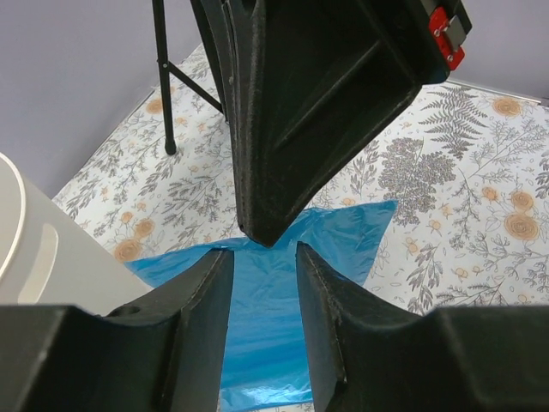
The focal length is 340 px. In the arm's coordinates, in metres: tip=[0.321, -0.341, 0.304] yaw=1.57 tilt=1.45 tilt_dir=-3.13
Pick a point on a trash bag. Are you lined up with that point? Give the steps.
Trash bag: pixel (266, 371)
Spot straight below the gripper: (264, 249)
Error right in the picture ≈ -0.030 m
Error up in the picture ≈ -0.017 m
Picture right, in the arm's axes = (cos(yaw), sin(yaw)) = (cos(1.57), sin(1.57)) = (0.001, 1.000)
Picture up, in the arm's axes = (-sin(yaw), cos(yaw)) = (-1.000, 0.001)
Move = error right · picture right + error up · picture up = -0.030 · (0.001, 1.000) + (-0.017) · (-1.000, 0.001) = (0.017, -0.030) m
Goal = tip + move = (0.321, -0.341) + (0.017, -0.030) = (0.338, -0.371) m
Length of the move = √(0.017² + (-0.030)²) = 0.034 m
Lined up (within 0.02 m)? 0.034 ≥ 0.02, so no
